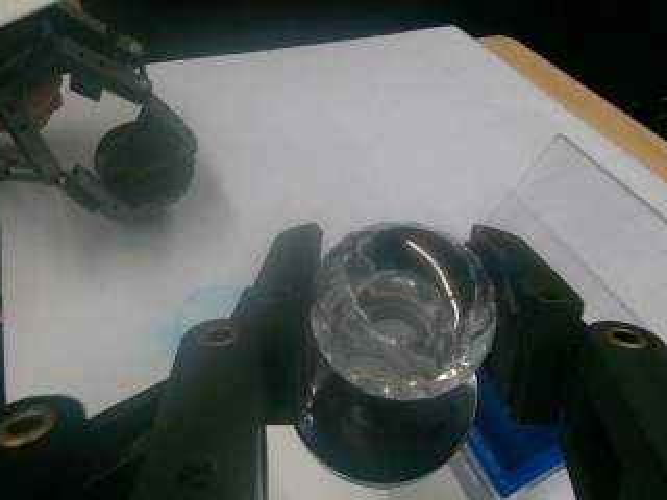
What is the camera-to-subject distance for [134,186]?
0.269m

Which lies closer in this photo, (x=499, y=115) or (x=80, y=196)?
(x=80, y=196)

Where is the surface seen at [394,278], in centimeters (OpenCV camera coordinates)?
(1.2, 0.5, 8.7)

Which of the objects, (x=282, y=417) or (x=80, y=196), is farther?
(x=80, y=196)

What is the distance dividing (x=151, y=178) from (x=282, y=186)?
0.322 ft

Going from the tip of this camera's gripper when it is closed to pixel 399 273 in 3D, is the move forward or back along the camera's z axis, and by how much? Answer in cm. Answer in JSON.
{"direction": "back", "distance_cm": 2.5}

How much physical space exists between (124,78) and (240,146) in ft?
0.359

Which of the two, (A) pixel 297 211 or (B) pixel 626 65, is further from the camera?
(B) pixel 626 65

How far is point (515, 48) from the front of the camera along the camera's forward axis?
0.574 metres

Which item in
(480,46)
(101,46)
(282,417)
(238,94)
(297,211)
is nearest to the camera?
(282,417)

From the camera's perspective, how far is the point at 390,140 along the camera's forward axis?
15.34 inches

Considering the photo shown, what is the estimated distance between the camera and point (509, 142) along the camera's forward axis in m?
0.404

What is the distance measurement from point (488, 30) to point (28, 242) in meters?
1.380

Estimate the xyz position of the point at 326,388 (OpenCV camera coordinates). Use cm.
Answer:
(-0.1, 3.0, 9.9)

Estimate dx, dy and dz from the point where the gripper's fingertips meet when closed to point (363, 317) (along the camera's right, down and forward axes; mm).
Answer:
(-9, 6, -27)

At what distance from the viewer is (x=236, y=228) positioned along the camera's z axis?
12.20 inches

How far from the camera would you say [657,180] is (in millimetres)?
385

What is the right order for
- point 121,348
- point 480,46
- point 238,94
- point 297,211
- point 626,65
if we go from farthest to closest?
point 626,65
point 480,46
point 238,94
point 297,211
point 121,348

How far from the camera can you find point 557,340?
0.075 m

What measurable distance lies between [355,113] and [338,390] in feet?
1.152

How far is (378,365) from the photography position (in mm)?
81

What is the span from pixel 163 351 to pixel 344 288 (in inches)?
7.55

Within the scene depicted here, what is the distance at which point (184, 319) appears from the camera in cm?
26.1

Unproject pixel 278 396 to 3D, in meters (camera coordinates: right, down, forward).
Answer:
(-0.010, 0.026, 0.080)

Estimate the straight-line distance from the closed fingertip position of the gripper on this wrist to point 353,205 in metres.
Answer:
0.225

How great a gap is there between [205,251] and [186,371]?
0.239 m

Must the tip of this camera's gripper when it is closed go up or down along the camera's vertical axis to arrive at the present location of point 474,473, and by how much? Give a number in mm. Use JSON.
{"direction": "down", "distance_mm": 100}
